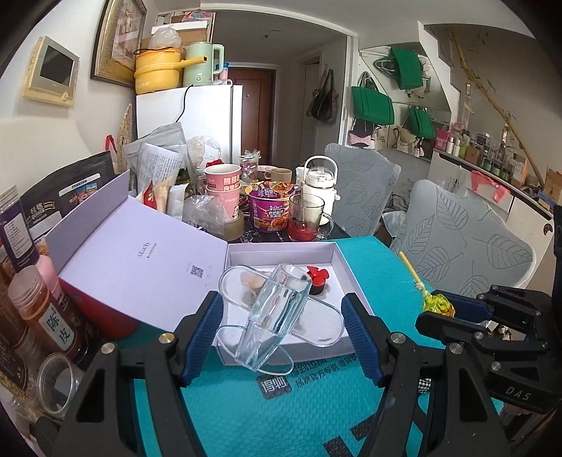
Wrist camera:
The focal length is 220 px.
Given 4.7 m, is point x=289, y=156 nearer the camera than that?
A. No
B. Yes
B.
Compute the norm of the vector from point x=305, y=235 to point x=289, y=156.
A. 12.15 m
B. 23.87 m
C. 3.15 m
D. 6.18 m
C.
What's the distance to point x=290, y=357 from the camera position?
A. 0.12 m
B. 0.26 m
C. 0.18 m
B.
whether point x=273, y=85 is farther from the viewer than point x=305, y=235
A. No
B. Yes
B.
